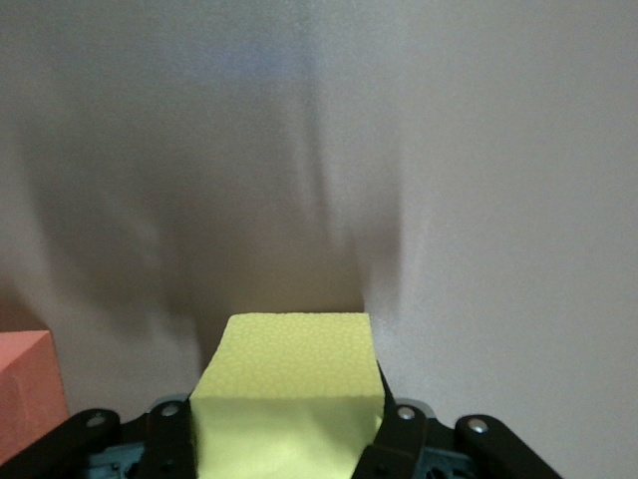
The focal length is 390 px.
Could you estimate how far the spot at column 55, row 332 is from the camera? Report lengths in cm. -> 16.0 cm
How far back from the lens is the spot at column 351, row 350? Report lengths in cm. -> 13.4 cm
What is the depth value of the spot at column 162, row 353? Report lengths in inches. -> 6.6 in
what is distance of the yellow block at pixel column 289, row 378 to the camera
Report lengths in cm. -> 11.8 cm
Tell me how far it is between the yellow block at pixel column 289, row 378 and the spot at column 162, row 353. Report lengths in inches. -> 3.0 in
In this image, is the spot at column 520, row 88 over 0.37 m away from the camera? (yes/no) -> No
